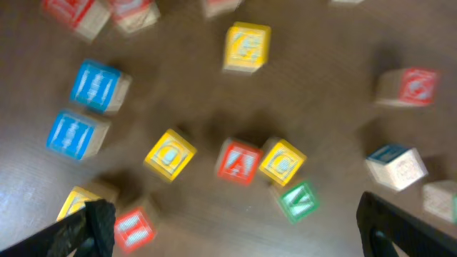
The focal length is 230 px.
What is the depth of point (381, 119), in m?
0.242
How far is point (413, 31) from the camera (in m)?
0.238
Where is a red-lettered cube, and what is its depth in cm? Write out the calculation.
Location: (240, 156)
Endpoints: (231, 181), (245, 143)
Size in pixels = √((245 − 231)² + (181 − 143)²) = 40 px
True size ≈ 3.5 cm
Distance = focal length × true size / size in pixels = 230 × 3.5 / 40 = 20.1 cm
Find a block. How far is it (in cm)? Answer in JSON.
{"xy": [394, 163], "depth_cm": 21.4}
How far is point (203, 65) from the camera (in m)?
0.221
